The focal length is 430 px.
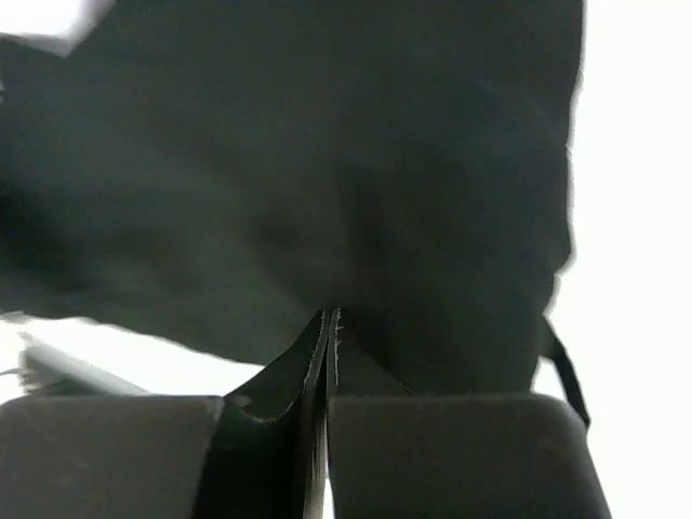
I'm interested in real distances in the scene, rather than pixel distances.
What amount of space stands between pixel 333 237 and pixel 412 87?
0.062m

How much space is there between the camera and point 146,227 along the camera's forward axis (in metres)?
0.212

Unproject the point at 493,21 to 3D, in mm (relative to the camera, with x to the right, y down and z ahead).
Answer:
(48, -79, 138)

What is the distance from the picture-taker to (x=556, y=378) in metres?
0.191

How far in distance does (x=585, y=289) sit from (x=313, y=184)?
120mm

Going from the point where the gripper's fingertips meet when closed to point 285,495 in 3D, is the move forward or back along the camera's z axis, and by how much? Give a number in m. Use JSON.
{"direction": "back", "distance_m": 0.089}

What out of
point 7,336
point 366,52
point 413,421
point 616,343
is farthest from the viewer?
point 7,336

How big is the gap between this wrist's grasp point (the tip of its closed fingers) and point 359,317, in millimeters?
24

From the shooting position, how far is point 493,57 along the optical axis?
142mm

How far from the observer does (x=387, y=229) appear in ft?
0.532

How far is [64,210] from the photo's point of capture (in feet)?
0.740

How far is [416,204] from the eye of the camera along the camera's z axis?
0.517ft

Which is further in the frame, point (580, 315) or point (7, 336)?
point (7, 336)

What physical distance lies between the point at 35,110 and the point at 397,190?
0.189 metres

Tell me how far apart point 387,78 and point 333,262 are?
71 millimetres

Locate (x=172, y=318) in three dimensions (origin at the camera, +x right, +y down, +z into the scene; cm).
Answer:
(-9.5, 3.0, 23.1)

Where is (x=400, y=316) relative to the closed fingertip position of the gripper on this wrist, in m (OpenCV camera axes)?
(0.026, 0.002, 0.017)

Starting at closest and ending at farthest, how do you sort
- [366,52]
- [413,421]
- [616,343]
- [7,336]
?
[413,421] < [366,52] < [616,343] < [7,336]

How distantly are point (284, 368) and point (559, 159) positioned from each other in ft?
0.405

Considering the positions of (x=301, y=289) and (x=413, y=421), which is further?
(x=301, y=289)

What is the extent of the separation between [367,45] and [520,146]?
0.064m

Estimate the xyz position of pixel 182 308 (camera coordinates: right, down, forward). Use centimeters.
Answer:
(-8.7, 2.4, 22.5)

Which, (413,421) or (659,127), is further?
(659,127)

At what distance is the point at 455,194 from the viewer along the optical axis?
0.506 feet

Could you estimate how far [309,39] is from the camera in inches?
5.99

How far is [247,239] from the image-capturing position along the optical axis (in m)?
0.189

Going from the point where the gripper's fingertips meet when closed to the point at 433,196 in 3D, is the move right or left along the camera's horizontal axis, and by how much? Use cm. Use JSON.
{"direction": "right", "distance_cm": 3.6}
